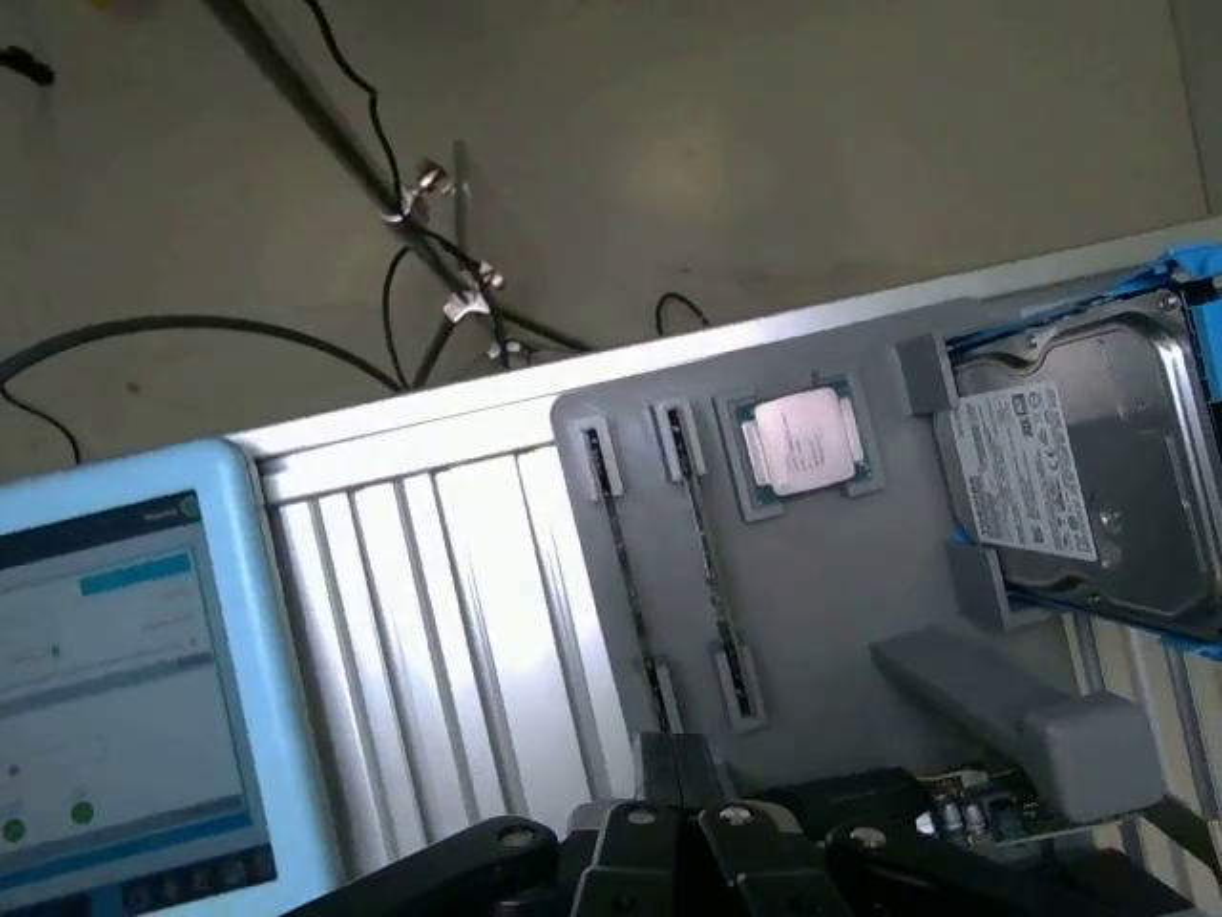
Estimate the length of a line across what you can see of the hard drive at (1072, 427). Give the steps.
Physical size ≈ 10.0 cm
Opposite edges: (1051, 322), (1111, 614)
Size in pixels = √((1111 - 1051)² + (614 - 322)²) = 298 px
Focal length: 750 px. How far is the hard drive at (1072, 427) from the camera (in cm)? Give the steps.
Depth = focal length · physical size / size in pixels = 750 · 10.0 / 298 = 25.2 cm
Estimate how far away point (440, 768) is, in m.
0.342
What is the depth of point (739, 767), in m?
0.337
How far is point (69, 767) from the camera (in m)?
0.306
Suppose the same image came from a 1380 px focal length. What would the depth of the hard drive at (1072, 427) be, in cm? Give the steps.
Depth = focal length · physical size / size in pixels = 1380 · 10.0 / 298 = 46.3 cm
